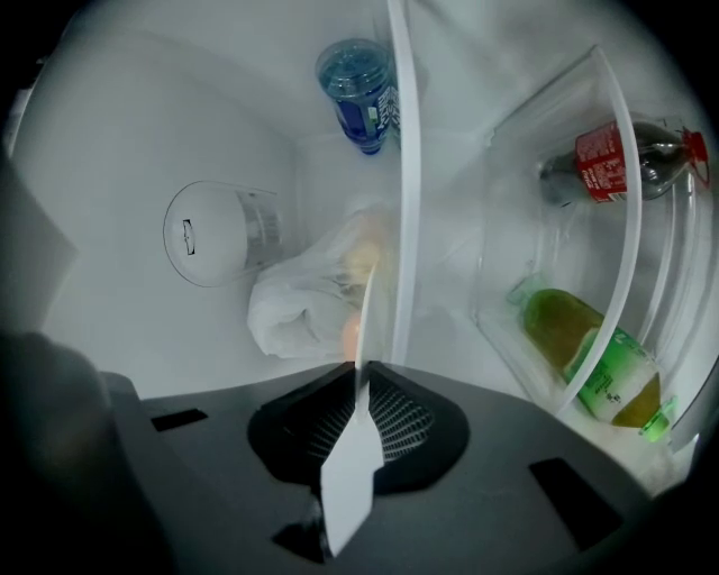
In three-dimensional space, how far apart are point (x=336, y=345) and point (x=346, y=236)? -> 16.9 centimeters
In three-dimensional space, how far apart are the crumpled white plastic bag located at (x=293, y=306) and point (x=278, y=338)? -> 4.5 centimeters
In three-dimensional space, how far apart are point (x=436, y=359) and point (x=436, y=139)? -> 41.1 centimeters
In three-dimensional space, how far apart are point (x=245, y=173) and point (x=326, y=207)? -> 17.1 centimeters
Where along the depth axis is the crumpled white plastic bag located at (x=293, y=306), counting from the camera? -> 19.9 centimeters
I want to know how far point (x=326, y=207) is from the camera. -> 33.3 centimeters
